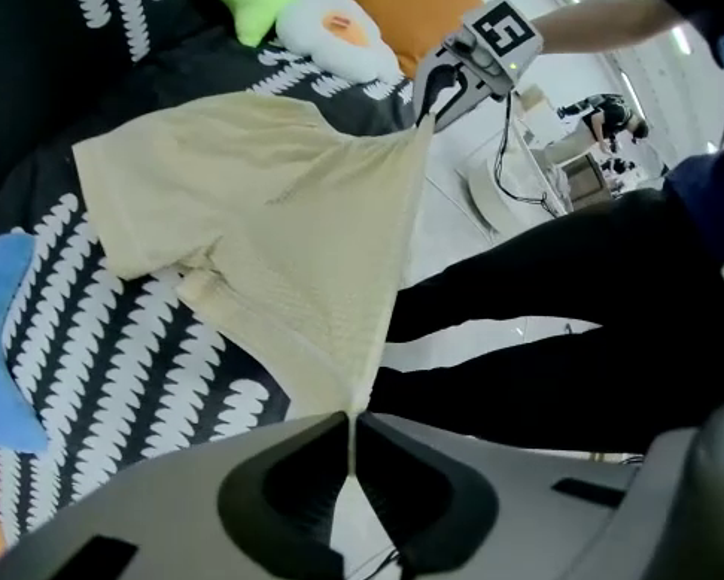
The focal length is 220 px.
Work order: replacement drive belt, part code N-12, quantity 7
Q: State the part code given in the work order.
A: The part code is N-12.
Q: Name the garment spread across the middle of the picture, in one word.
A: Shirt
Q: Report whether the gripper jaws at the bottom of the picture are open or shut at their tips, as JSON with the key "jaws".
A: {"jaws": "shut"}
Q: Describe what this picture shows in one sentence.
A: Two grippers stretch the edge of a pale yellow garment over a black and white patterned cover, with plush items nearby and a person in black trousers standing at the right.
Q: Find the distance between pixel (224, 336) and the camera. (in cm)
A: 21.3 cm
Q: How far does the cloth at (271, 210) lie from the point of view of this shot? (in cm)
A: 24.2 cm
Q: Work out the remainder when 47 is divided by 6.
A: The remainder is 5.
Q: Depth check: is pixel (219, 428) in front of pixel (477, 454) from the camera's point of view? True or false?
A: False
